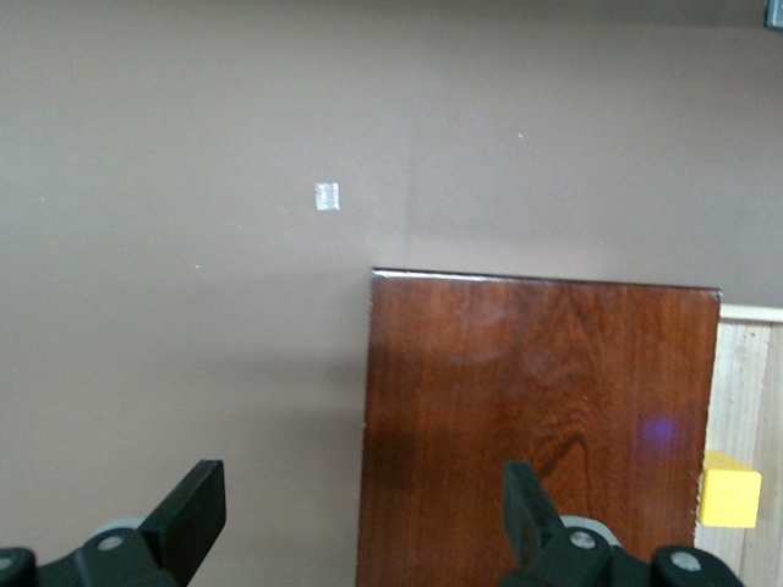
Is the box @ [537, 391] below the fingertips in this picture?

No

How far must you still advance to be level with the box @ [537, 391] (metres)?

0.179 metres

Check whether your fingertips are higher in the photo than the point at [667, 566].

Yes

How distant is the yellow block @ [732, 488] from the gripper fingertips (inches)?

15.5 inches

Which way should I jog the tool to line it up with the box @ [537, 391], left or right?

Right

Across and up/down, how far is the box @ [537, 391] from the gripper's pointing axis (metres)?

0.114 metres right / 0.021 metres down

